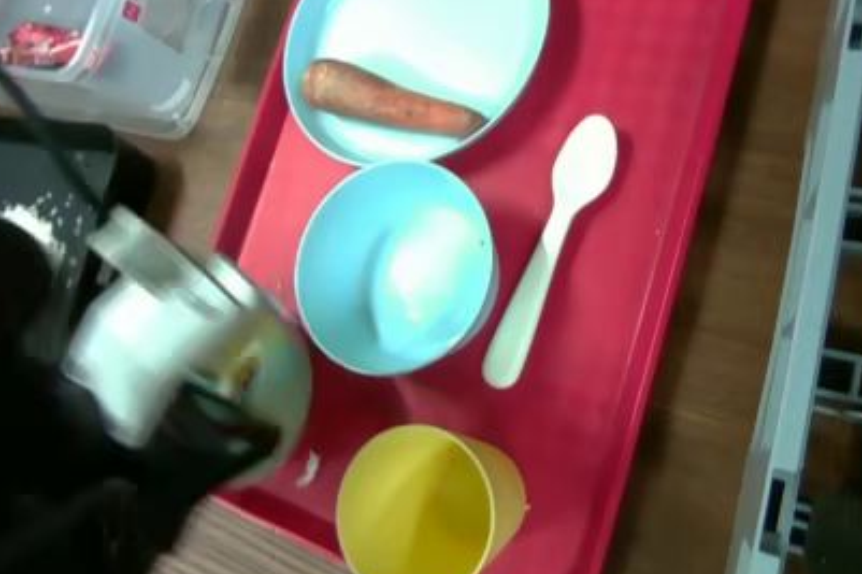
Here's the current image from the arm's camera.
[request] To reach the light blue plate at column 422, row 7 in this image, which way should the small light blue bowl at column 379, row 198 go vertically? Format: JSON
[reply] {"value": "up"}
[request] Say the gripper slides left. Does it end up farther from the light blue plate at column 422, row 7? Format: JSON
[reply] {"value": false}
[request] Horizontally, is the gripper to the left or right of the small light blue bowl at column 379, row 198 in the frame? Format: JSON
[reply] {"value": "right"}
